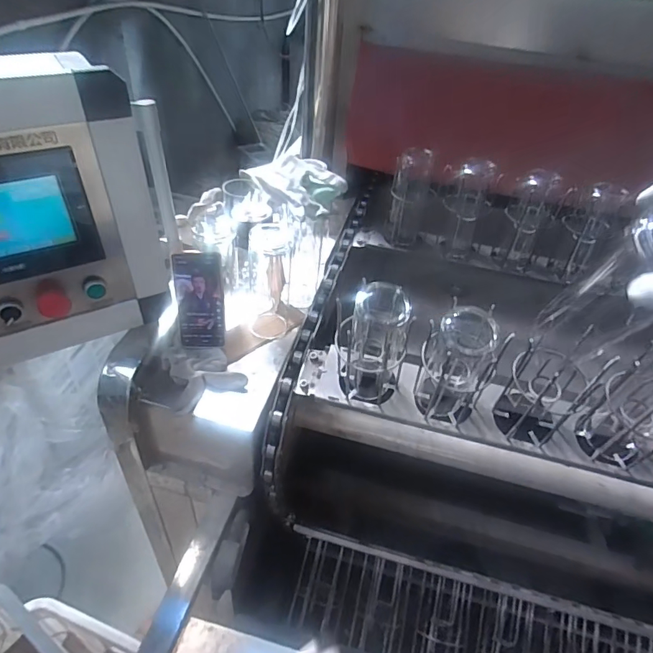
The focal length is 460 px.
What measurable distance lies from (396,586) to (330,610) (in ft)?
0.426

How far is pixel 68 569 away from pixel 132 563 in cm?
21.3

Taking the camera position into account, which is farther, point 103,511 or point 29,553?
point 103,511

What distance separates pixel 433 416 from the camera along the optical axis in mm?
669

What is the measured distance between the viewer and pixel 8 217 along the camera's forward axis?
0.535m

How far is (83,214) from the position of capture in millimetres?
585

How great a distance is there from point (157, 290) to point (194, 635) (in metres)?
0.480

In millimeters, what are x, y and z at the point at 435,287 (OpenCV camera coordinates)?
(275, -100, 1166)

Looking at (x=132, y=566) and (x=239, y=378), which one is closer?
(x=239, y=378)

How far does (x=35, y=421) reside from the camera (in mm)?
1631

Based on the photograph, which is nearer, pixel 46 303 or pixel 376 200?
pixel 46 303

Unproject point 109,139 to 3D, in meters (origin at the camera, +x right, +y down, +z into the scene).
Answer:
(-0.258, -0.223, 0.551)

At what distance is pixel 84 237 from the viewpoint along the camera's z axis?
1.975 ft

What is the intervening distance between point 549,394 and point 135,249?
60.7 cm

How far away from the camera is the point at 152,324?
743 millimetres

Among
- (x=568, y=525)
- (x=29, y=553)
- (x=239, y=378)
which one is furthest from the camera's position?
(x=29, y=553)

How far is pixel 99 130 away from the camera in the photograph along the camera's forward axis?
21.26 inches

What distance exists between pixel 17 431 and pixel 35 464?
14.5 cm

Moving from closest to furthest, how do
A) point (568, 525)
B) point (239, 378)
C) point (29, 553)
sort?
point (239, 378) → point (568, 525) → point (29, 553)

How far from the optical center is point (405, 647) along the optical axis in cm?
83.3

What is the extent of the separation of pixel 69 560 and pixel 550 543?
5.084 feet

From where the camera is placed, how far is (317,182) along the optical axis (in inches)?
31.84

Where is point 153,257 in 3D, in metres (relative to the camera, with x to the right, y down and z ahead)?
(-0.251, -0.101, 0.674)
